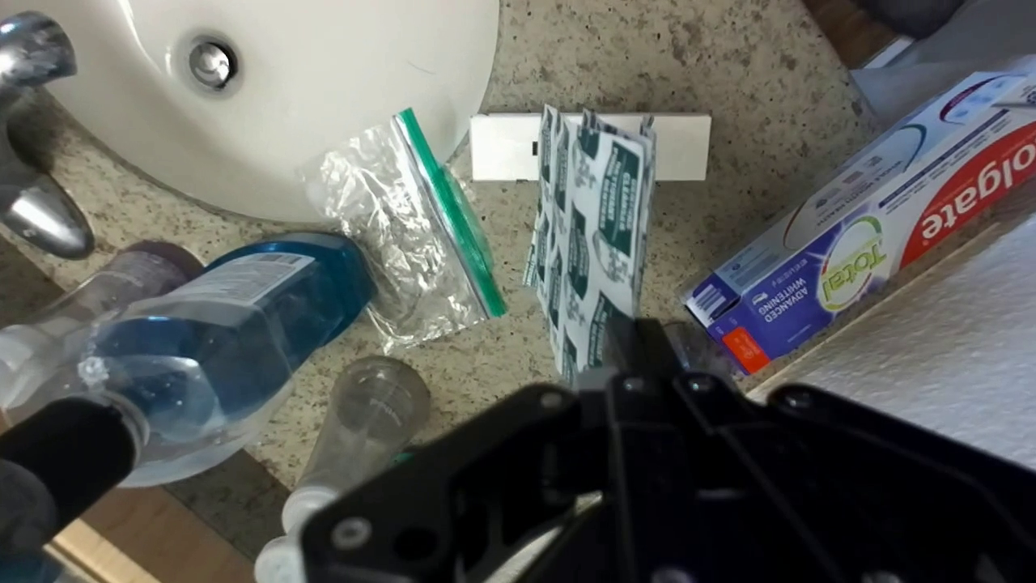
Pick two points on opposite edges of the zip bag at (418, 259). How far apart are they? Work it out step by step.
Real size ≈ 16.4 cm
Edge pixels: (356, 136), (455, 333)
Size in the image = sqrt((455 - 356)^2 + (333 - 136)^2) = 220 px
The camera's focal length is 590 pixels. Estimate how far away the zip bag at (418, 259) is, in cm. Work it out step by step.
Distance = focal length * real size / size in the image = 590 * 16.4 / 220 = 44.0 cm
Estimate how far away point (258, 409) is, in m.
0.28
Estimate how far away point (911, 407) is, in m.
0.30
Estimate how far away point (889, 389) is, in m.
0.32
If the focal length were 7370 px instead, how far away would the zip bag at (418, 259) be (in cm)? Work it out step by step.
Distance = focal length * real size / size in the image = 7370 * 16.4 / 220 = 549.4 cm
